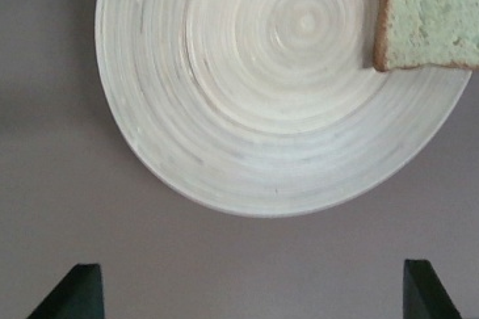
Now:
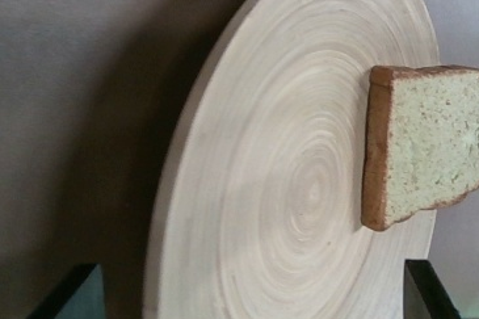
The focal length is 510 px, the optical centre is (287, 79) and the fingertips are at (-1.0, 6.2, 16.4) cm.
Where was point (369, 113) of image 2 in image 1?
out of view
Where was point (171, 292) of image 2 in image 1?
[118, 41]
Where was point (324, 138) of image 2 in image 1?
out of view
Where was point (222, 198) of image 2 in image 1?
[186, 0]
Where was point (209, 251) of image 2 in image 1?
[171, 32]
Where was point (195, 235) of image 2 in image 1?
[150, 16]
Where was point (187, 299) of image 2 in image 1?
[142, 54]
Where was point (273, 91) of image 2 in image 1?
out of view
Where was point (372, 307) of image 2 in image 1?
[373, 135]
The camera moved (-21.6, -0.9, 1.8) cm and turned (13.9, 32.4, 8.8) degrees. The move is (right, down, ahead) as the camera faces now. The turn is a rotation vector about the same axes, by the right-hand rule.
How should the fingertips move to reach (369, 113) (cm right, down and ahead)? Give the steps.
Match in image 1: out of view, so can't triangulate
Depth by eye ≈ 35.8 cm
Right of the camera = (x − centre x) × depth / focal length = (369 − 287) × 35.8 / 510 = 5.8 cm
Down from the camera = (y − centre y) × depth / focal length = (113 − 79) × 35.8 / 510 = 2.4 cm
Offset = (right, down, depth) − fingertips = (5.8, 2.4, 35.8) − (-1.0, 6.2, 16.4) = (6.8, -3.8, 19.4) cm
Between the fingers? no
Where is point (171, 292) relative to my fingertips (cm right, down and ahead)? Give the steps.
Match in image 1: (118, 41)
Lens distortion: small
With the camera's turn undone = (118, 41) rotated by (-13.9, -32.4, -8.8) degrees = (-343, 254)
Shift in x = -343 − 171 = -514 px
Pixels from centre = -343 − 287 = -630 px
Depth = (focal length × move right − pixels from centre × move ahead) / shift = (510 × (-21.6) − (-630) × 1.8) / (-514) = (-11016 − (-1134)) / (-514) = -9882 / (-514) = 19.2 cm
Right of the camera = (x − centre x) × depth / focal length = (171 − 287) × 19.2 / 510 = -4.4 cm
Down from the camera = (y − centre y) × depth / focal length = (292 − 79) × 19.2 / 510 = 8.0 cm
Offset = (right, down, depth) − fingertips = (-4.4, 8.0, 19.2) − (-1.0, 6.2, 16.4) = (-3.4, 1.8, 2.8) cm
Between the fingers? no
